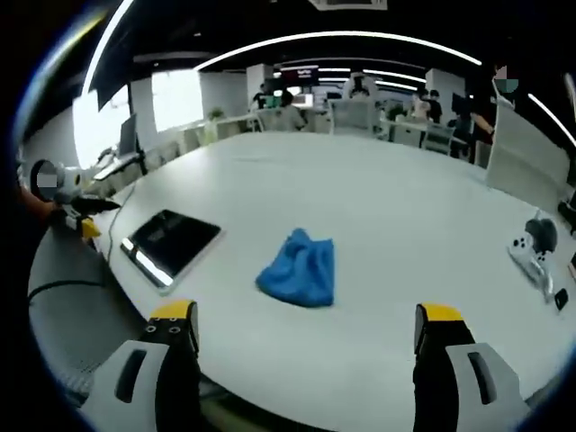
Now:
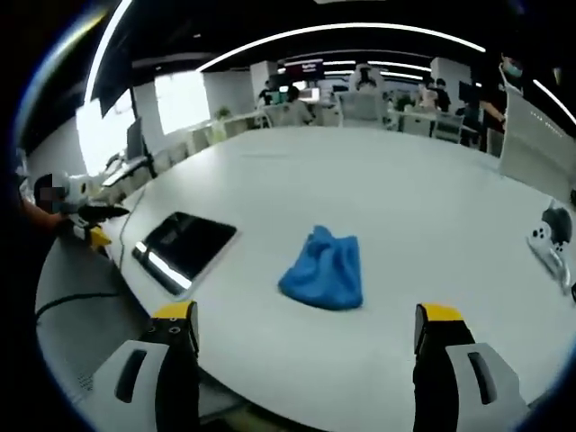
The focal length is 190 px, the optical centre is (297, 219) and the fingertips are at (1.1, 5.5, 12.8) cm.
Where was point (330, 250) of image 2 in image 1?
[305, 251]
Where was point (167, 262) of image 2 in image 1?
[153, 260]
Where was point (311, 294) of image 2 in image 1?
[286, 291]
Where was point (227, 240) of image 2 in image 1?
[211, 239]
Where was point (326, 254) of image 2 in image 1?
[301, 254]
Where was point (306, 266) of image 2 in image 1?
[283, 266]
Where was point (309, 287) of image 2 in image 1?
[284, 285]
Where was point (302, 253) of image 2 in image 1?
[280, 253]
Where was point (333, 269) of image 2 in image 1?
[307, 269]
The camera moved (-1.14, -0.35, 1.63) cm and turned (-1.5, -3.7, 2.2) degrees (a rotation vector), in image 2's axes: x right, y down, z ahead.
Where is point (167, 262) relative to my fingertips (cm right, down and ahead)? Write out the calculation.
Match in image 1: (153, 260)
Lens distortion: too large to triangulate
Depth ≈ 26.0 cm
Right of the camera ≈ -21.9 cm
Down from the camera ≈ 7.2 cm
Offset = (right, down, depth) - fingertips = (-21.9, 7.2, 26.0) - (1.1, 5.5, 12.8) = (-23.0, 1.7, 13.2) cm
Between the fingers? no
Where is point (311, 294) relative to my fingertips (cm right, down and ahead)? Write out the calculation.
Match in image 1: (286, 291)
Lens distortion: too large to triangulate
Depth ≈ 19.0 cm
Right of the camera ≈ 1.5 cm
Down from the camera ≈ 7.9 cm
Offset = (right, down, depth) - fingertips = (1.5, 7.9, 19.0) - (1.1, 5.5, 12.8) = (0.4, 2.4, 6.2) cm
Between the fingers? no
